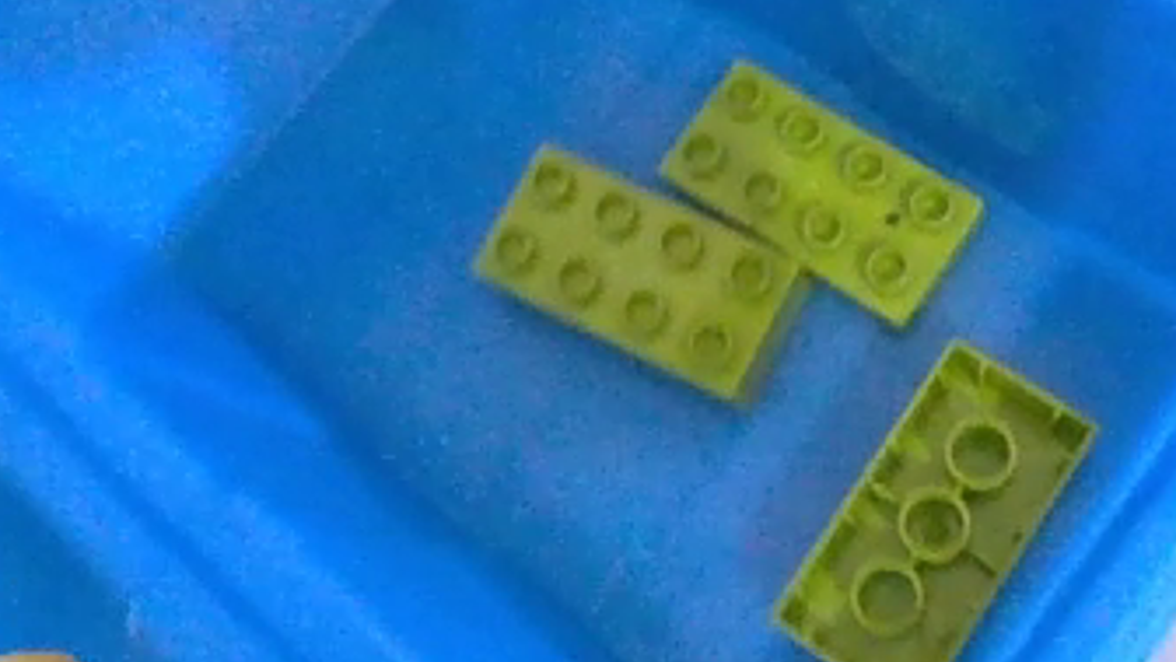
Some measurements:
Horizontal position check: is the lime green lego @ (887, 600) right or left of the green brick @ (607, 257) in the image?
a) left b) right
b)
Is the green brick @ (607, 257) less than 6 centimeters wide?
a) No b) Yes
b)
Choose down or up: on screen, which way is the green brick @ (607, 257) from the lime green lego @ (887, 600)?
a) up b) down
a)
